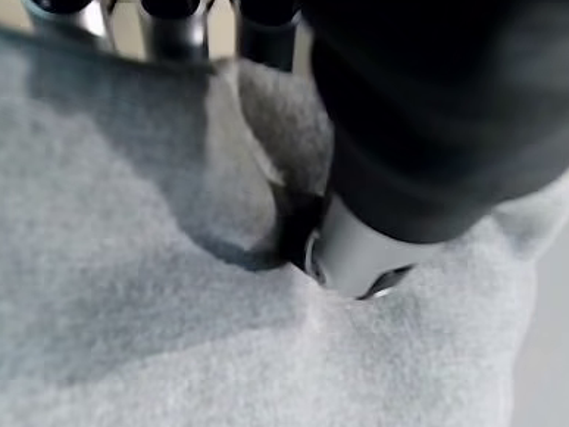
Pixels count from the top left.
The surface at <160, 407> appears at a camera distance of 8.8 cm.
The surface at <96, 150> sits 9.5 cm from the camera.
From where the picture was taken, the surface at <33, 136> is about 8.9 cm away.
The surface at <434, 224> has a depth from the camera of 8.9 cm.
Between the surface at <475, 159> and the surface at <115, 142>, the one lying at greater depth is the surface at <115, 142>.
